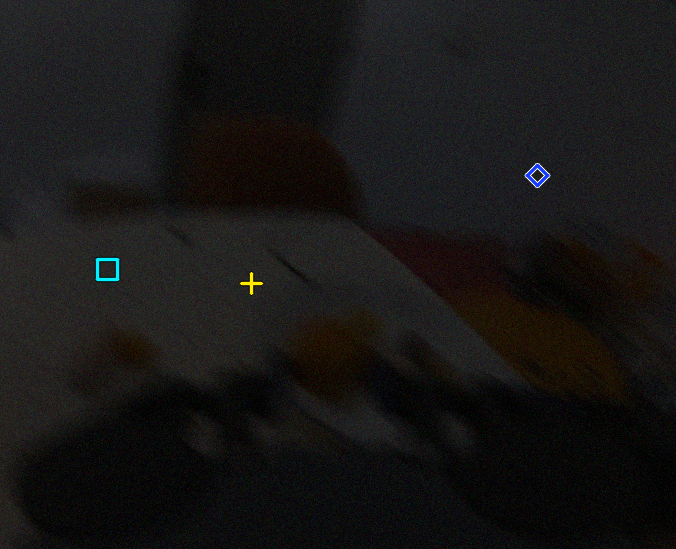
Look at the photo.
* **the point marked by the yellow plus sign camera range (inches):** 14
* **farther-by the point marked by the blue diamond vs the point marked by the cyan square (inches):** 17
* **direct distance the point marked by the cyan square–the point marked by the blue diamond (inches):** 38
